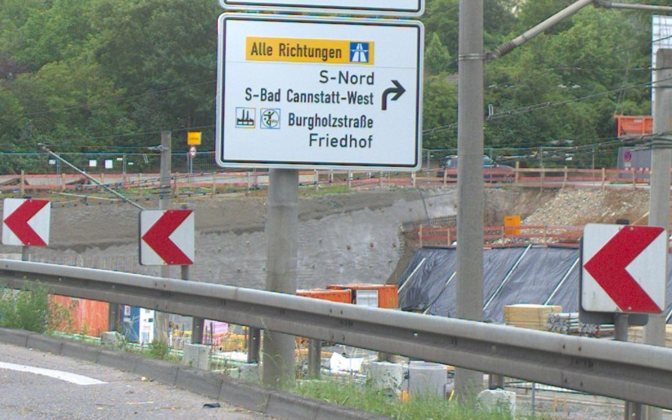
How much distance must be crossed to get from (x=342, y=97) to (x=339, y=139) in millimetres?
350

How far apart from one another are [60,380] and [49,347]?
10.3ft

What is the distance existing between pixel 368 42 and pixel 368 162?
991mm

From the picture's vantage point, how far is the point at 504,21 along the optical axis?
738 inches

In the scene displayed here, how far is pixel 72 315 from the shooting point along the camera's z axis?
22151 mm

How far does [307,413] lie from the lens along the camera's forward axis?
15213mm

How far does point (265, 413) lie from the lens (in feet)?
52.1

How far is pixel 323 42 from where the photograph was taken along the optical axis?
1858cm

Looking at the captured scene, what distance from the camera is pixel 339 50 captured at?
18.6 m

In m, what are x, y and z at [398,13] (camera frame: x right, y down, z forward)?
(0.53, -1.64, 18.76)

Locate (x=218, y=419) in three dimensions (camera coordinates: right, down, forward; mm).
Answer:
(-811, 1436, 15377)

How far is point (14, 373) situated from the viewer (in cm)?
1854

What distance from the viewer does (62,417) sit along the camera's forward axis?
15598mm

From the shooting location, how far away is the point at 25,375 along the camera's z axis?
1850 cm

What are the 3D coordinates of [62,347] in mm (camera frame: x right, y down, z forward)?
(-2527, 1263, 20603)

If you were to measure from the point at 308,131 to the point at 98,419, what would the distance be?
3.94 meters
